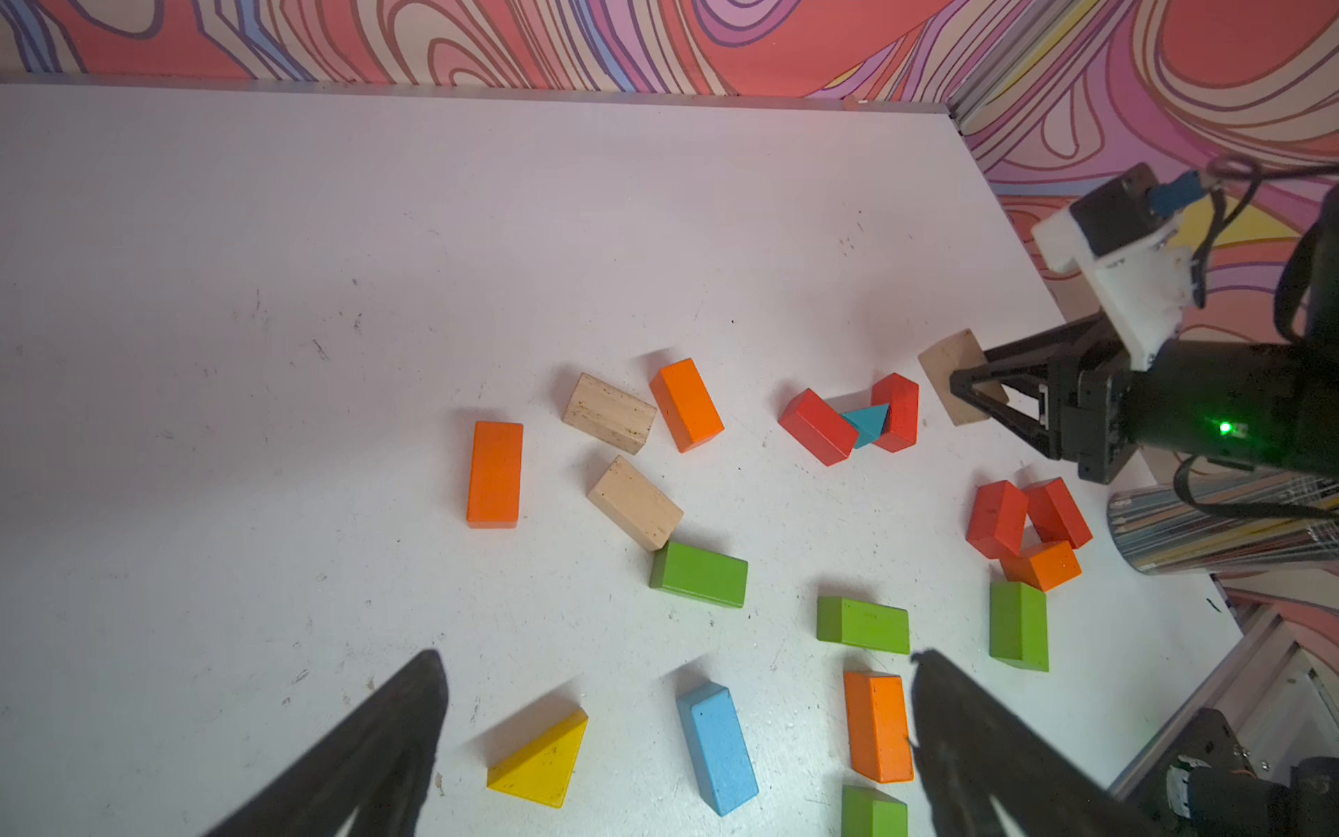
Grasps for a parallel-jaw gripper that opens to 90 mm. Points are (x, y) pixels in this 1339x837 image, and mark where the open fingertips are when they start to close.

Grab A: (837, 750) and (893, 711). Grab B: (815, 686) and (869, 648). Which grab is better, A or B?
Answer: A

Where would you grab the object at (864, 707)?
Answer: [[824, 705], [900, 676]]

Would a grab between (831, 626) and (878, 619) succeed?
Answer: No

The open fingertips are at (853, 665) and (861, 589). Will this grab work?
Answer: Yes

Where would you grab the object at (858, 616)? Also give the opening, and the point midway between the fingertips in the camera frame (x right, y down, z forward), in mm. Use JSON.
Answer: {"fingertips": [[853, 665], [854, 589]], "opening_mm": 51, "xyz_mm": [139, 154, 357]}

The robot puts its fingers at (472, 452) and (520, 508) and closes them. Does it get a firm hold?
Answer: No

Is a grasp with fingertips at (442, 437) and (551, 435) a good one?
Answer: Yes

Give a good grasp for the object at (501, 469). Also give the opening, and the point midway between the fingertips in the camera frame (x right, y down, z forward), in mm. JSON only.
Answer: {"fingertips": [[454, 481], [536, 481]], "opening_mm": 51, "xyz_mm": [-116, 43, 310]}

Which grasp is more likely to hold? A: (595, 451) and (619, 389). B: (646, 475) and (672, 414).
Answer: A

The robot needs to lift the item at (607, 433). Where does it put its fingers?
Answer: [[570, 384], [649, 451]]

